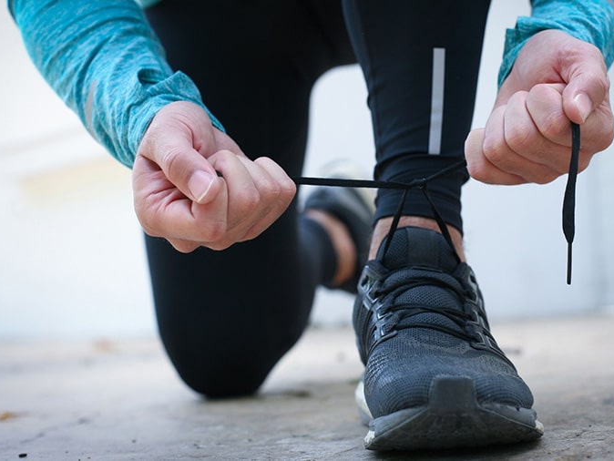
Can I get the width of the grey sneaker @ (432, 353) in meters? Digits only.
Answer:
0.094
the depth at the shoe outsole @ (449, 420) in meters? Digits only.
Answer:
0.650
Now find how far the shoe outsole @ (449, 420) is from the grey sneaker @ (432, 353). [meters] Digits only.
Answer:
0.073
